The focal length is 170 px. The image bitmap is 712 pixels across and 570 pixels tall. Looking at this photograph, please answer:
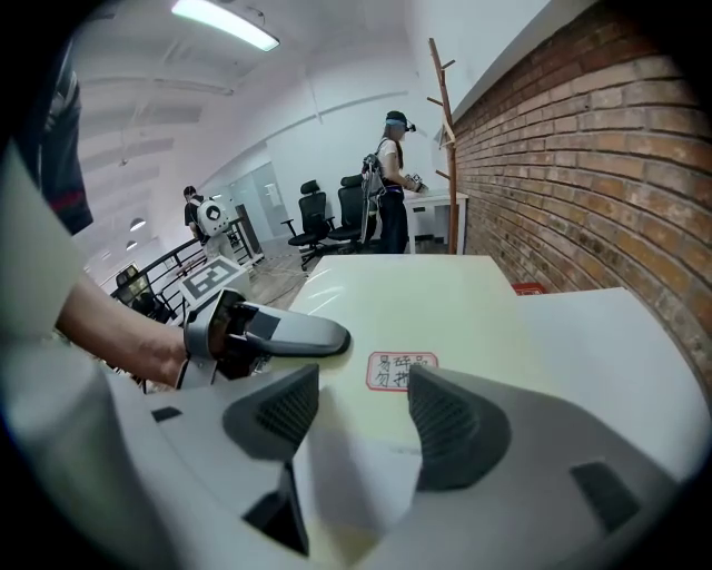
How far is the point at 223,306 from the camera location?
120 mm

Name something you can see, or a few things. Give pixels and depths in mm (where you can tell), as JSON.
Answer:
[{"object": "folder", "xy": [412, 300], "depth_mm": 140}, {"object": "label", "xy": [403, 371]}]

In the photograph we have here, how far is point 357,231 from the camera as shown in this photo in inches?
78.80

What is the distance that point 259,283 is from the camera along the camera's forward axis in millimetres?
2341

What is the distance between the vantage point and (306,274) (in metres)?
2.204

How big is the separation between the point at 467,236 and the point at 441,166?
110.5 cm

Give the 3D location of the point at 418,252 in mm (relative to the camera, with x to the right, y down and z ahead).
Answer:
(775, -425, 2196)

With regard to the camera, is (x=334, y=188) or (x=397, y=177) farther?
(x=334, y=188)

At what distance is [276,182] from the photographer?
247.6cm

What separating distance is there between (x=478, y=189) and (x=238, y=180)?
3893 millimetres

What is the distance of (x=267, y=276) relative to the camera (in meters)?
2.471

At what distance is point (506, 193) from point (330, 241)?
8.149 ft

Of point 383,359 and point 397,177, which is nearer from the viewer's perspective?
point 383,359

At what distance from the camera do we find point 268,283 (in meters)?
2.268

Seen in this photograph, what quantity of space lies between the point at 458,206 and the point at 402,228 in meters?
0.575

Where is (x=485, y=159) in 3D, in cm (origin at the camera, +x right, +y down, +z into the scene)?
(81.9, -81.9, 80.8)

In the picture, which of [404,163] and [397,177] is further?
[404,163]

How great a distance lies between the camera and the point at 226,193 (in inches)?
109.34
